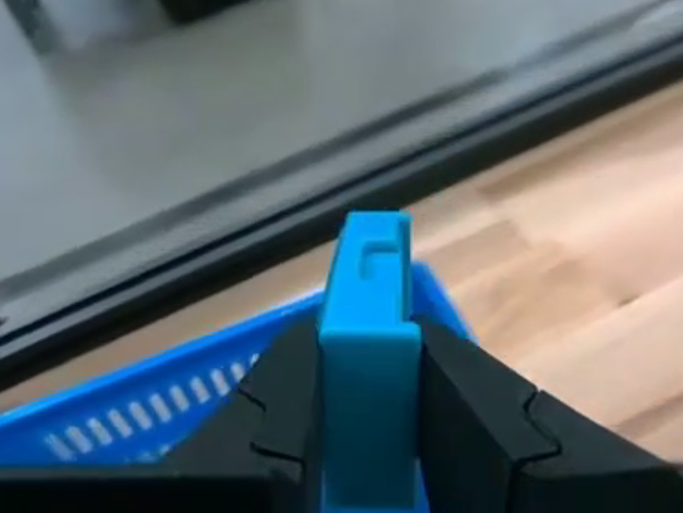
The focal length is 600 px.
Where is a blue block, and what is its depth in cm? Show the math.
Location: (370, 336)
Endpoints: (323, 360), (418, 360)
Size in pixels = 418 - 323 = 95 px
Real size ≈ 1.5 cm
Distance from the camera = focal length × real size / size in pixels = 600 × 1.5 / 95 = 9.5 cm
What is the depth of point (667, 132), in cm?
28.4
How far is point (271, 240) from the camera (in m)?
0.27
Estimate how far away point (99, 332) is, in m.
0.27
